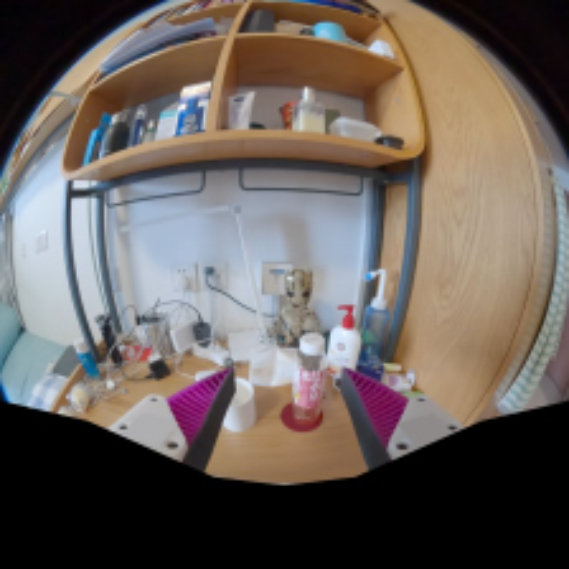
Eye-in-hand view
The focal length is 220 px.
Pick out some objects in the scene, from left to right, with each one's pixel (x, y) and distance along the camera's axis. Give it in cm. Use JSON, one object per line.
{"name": "clear plastic bottle", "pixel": [151, 130], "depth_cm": 36.9}
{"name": "black power adapter", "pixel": [158, 367], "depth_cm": 45.7}
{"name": "black power adapter", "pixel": [201, 331], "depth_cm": 54.8}
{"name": "white cup", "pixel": [240, 415], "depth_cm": 33.1}
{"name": "white tube", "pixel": [240, 107], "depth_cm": 30.8}
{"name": "red round coaster", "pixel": [288, 417], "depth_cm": 38.9}
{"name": "gold robot figurine", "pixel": [295, 318], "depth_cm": 53.8}
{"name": "clear glass bottle", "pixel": [308, 113], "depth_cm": 29.1}
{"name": "clear plastic bottle", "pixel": [308, 374], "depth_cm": 31.9}
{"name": "white plastic container", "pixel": [344, 346], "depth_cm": 46.2}
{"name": "white plastic container", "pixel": [361, 130], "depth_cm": 31.5}
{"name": "blue spray bottle", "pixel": [374, 328], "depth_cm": 53.7}

